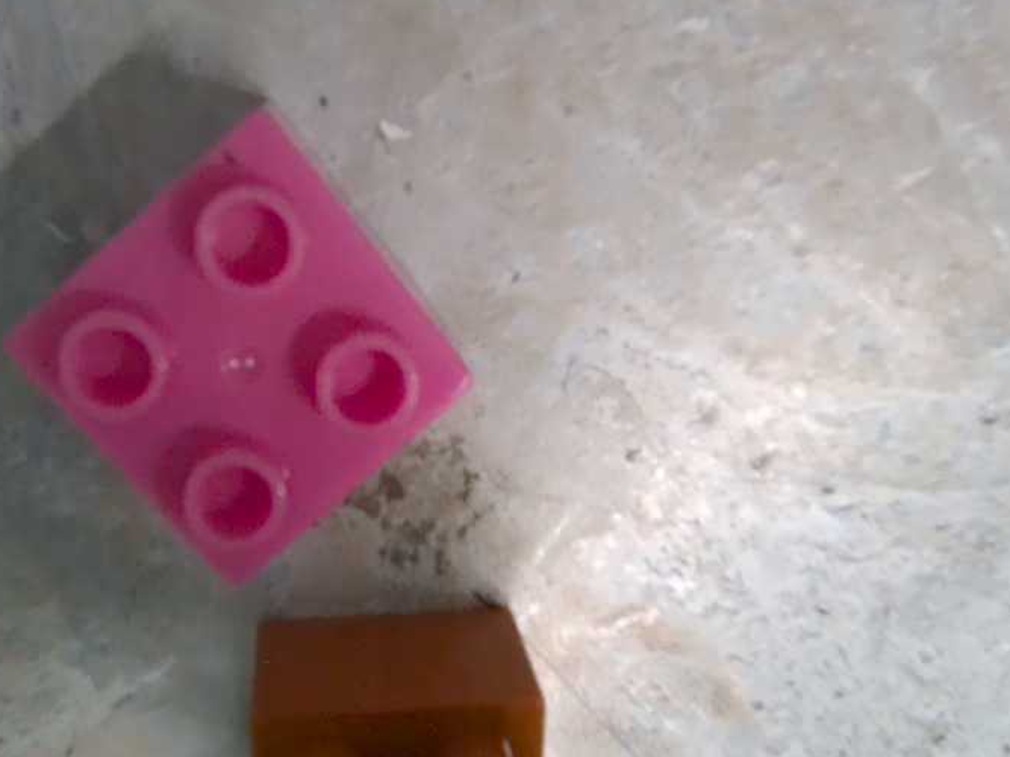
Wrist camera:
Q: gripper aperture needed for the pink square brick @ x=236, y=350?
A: About 3.1 cm
